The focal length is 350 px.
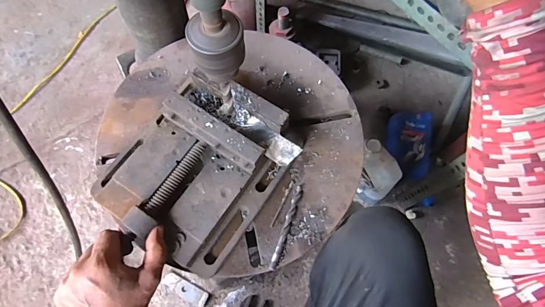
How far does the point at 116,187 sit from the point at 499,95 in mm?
424

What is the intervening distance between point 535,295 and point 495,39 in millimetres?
193

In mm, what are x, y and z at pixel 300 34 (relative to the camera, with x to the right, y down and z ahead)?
(94, -397, 1158)

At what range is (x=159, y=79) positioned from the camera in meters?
0.557

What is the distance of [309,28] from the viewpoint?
1.158 meters

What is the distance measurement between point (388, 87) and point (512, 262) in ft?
2.782

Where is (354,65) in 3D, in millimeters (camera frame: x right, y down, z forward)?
(253, -273, 1075)

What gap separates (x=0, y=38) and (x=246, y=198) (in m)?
1.102

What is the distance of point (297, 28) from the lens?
1.153 m

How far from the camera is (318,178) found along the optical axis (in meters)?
0.500

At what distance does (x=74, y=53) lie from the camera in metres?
1.067

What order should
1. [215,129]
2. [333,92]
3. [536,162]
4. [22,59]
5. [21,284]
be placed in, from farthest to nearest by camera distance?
[22,59] > [21,284] > [333,92] > [215,129] > [536,162]

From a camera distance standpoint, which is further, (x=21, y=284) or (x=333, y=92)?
(x=21, y=284)

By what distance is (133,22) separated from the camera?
1.755ft

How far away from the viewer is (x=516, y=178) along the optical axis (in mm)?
258

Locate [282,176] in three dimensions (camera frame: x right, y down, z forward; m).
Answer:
(0.014, 0.033, 0.496)

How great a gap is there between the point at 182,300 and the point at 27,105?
2.310 ft

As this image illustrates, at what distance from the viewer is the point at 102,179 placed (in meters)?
0.485

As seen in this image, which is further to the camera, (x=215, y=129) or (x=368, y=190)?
(x=368, y=190)

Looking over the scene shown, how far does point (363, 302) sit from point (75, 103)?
94.5 centimetres

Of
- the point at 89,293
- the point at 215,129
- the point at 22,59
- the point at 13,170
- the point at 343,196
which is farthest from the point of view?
the point at 22,59

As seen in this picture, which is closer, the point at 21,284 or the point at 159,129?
the point at 159,129

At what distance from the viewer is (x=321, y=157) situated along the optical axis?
1.683 feet
